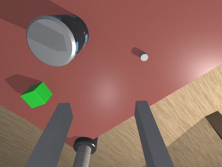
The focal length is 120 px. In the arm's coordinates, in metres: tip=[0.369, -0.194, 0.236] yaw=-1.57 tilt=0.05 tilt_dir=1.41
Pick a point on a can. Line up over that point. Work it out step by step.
Can: pixel (56, 38)
Going straight down, the gripper lands at: (110, 56)
Error right in the picture ≈ -0.070 m
Error up in the picture ≈ 0.064 m
Picture right, in the arm's axes = (cos(yaw), sin(yaw)) = (cos(-1.57), sin(-1.57)) = (0.001, -1.000)
Picture up, in the arm's axes = (-sin(yaw), cos(yaw)) = (1.000, 0.001)
Move = error right · picture right + error up · picture up = -0.070 · (0.001, -1.000) + 0.064 · (1.000, 0.001) = (0.064, 0.070) m
Target = tip + move = (0.369, -0.194) + (0.064, 0.070) = (0.433, -0.124) m
Distance to move = √(0.064² + 0.070²) = 0.095 m
Lined up before moving (within 0.02 m)? 0.095 ≥ 0.02, so no
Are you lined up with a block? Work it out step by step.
Block: pixel (37, 95)
Going straight down, the gripper lands at: (110, 56)
Error right in the picture ≈ -0.188 m
Error up in the picture ≈ -0.083 m
Picture right, in the arm's axes = (cos(yaw), sin(yaw)) = (cos(-1.57), sin(-1.57)) = (0.001, -1.000)
Picture up, in the arm's axes = (-sin(yaw), cos(yaw)) = (1.000, 0.001)
Move = error right · picture right + error up · picture up = -0.188 · (0.001, -1.000) + (-0.083) · (1.000, 0.001) = (-0.083, 0.188) m
Target = tip + move = (0.369, -0.194) + (-0.083, 0.188) = (0.286, -0.006) m
Distance to move = √((-0.083)² + 0.188²) = 0.206 m
Lined up (within 0.02 m)? 0.206 ≥ 0.02, so no
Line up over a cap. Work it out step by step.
Cap: pixel (143, 56)
Going straight down, the gripper lands at: (110, 56)
Error right in the picture ≈ 0.078 m
Error up in the picture ≈ 0.005 m
Picture right, in the arm's axes = (cos(yaw), sin(yaw)) = (cos(-1.57), sin(-1.57)) = (0.001, -1.000)
Picture up, in the arm's axes = (-sin(yaw), cos(yaw)) = (1.000, 0.001)
Move = error right · picture right + error up · picture up = 0.078 · (0.001, -1.000) + 0.005 · (1.000, 0.001) = (0.005, -0.078) m
Target = tip + move = (0.369, -0.194) + (0.005, -0.078) = (0.374, -0.272) m
Distance to move = √(0.005² + (-0.078)²) = 0.078 m
Lined up before moving (within 0.02 m)? 0.078 ≥ 0.02, so no
